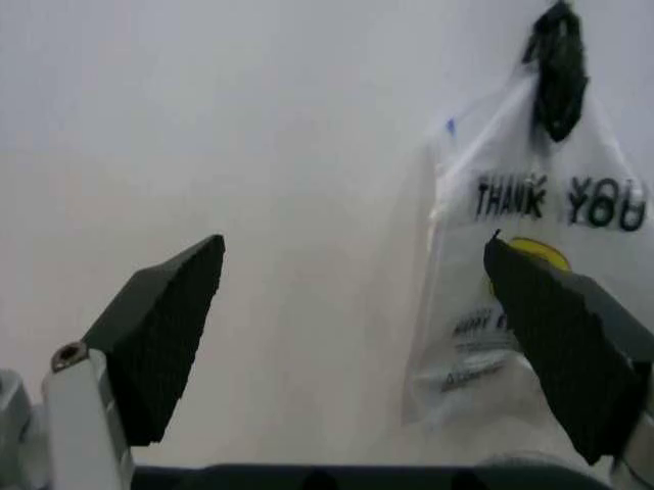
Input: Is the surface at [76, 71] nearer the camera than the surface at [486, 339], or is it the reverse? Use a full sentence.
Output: Weighing the surface at [76, 71] against the surface at [486, 339] for camera distance, the nearer is the surface at [76, 71].
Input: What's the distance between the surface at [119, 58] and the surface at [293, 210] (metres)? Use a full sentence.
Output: The actual distance between the surface at [119, 58] and the surface at [293, 210] is close to 0.260 m.
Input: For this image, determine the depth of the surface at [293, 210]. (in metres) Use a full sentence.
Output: The surface at [293, 210] appears at a camera distance of 0.461 m.
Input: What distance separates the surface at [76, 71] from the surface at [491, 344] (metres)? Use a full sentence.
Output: The direct distance between the surface at [76, 71] and the surface at [491, 344] works out to 0.632 m.
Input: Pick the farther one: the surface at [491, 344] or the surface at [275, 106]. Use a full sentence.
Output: When the surface at [491, 344] and the surface at [275, 106] are compared by camera distance, the farther is the surface at [491, 344].
